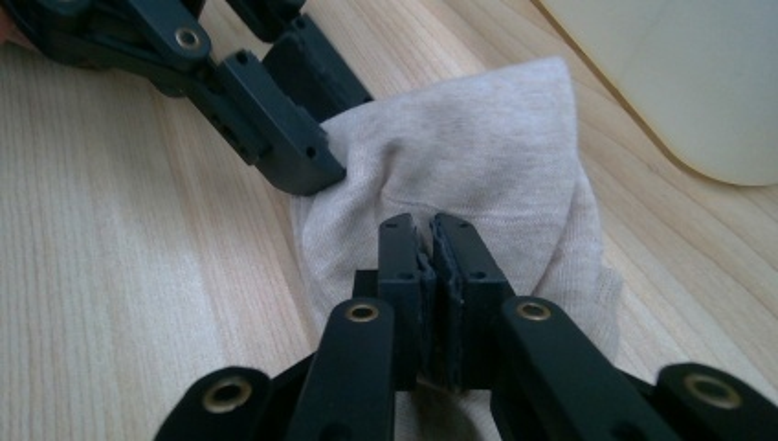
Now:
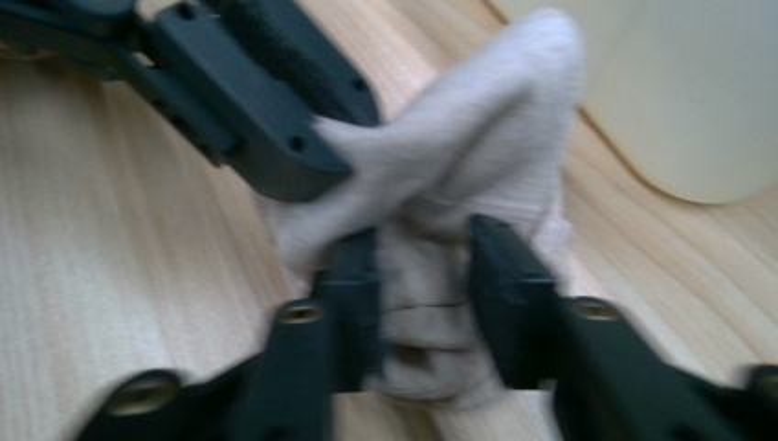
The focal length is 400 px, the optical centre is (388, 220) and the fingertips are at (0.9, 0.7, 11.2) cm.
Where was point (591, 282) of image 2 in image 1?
[620, 257]
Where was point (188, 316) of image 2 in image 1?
[228, 268]
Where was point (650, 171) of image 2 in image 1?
[685, 152]
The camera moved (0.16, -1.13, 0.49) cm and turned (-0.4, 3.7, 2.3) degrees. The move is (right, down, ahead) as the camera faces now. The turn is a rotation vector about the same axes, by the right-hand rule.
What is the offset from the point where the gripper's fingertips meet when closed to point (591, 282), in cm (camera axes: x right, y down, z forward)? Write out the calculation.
Match in image 1: (620, 257)
Lens distortion: small
With the camera's turn undone = (620, 257) rotated by (0.4, -3.7, -2.3) degrees = (588, 244)
Parallax in y = 244 - 282 = -38 px
Pixels from centre = 244 - 220 = 24 px
Depth = (focal length * move down - pixels from centre * move ahead) / parallax = (400 * (-1.13) - 24 * 0.49) / (-38) = (-452 - 11.76) / (-38) = -463.76 / (-38) = 12.2 cm
Right of the camera = (x - centre x) * depth / focal length = (591 - 388) * 12.2 / 400 = 6.2 cm
Down from the camera = (y - centre y) * depth / focal length = (282 - 220) * 12.2 / 400 = 1.9 cm
From the fingertips = (right, down, depth) - fingertips = (6.2, 1.9, 12.2) - (0.9, 0.7, 11.2) = (5.3, 1.2, 1.0) cm
Would the fingertips close on that exact spot? no
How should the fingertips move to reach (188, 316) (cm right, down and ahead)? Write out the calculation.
Match in image 1: (228, 268)
Lens distortion: small
With the camera's turn undone = (228, 268) rotated by (0.4, -3.7, -2.3) degrees = (199, 274)
Parallax in y = 274 - 316 = -42 px
Pixels from centre = 274 - 220 = 54 px
Depth = (focal length * move down - pixels from centre * move ahead) / parallax = (400 * (-1.13) - 54 * 0.49) / (-42) = (-452 - 26.46) / (-42) = -478.46 / (-42) = 11.4 cm
Right of the camera = (x - centre x) * depth / focal length = (188 - 388) * 11.4 / 400 = -5.7 cm
Down from the camera = (y - centre y) * depth / focal length = (316 - 220) * 11.4 / 400 = 2.7 cm
From the fingertips = (right, down, depth) - fingertips = (-5.7, 2.7, 11.4) - (0.9, 0.7, 11.2) = (-6.6, 2.0, 0.2) cm
Would the fingertips close on that exact spot? no
